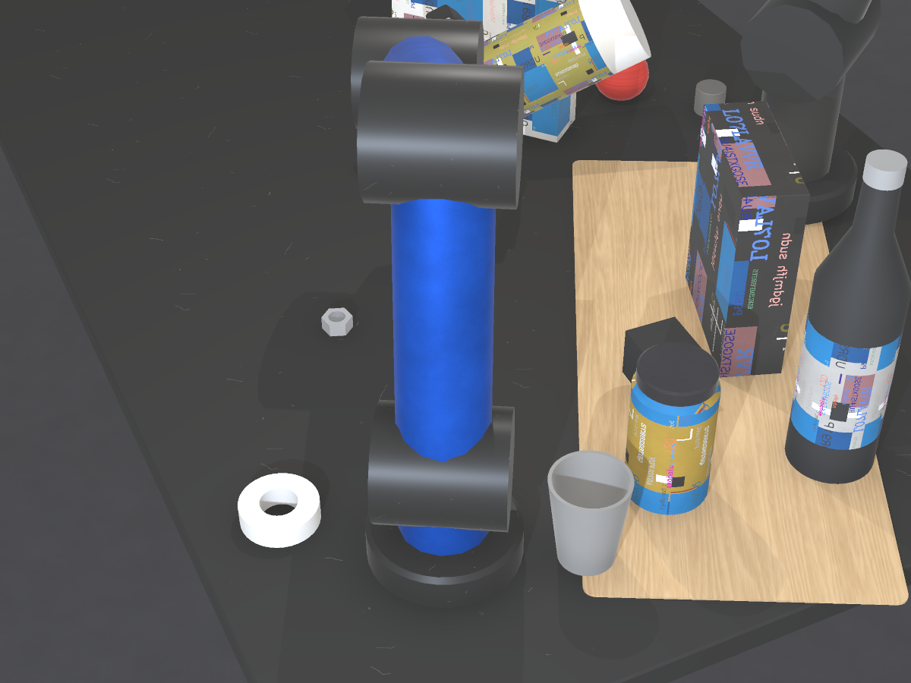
For a two-finger grasp, how wide is the roll of tape, in feet? Answer: 0.2
I need to know which of the cylinder and the bottle located at x=852, y=336 is farther from the camera. Answer: cylinder
